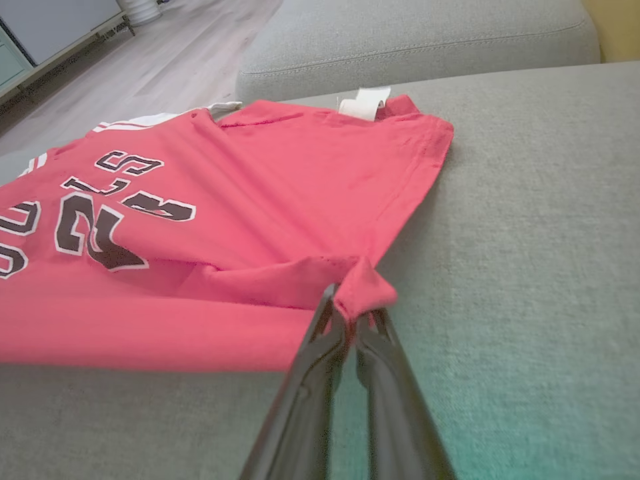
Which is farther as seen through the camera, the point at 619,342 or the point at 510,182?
the point at 510,182

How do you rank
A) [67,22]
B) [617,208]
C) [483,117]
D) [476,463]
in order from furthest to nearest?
[67,22], [483,117], [617,208], [476,463]

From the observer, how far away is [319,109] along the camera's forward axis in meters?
0.248

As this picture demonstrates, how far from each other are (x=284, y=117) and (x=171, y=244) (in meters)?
0.135

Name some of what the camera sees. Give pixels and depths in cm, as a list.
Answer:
- garment (220, 221): 18.9 cm

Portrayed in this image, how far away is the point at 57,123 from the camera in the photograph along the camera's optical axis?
1.715 metres

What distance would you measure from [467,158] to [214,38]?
228.9 centimetres

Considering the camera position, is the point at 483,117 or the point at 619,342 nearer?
the point at 619,342

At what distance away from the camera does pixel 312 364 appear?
0.239 ft

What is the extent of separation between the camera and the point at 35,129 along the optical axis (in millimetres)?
1729

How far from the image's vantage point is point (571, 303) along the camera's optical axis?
0.125 m

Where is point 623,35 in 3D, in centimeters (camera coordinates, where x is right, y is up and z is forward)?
(39.6, 27.1, 40.2)

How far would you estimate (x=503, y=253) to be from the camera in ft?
0.484

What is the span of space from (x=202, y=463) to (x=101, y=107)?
2.000 meters

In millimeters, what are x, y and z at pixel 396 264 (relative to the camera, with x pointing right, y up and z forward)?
(37, -12, 157)

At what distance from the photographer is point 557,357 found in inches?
4.46

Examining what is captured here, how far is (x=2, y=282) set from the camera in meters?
0.197
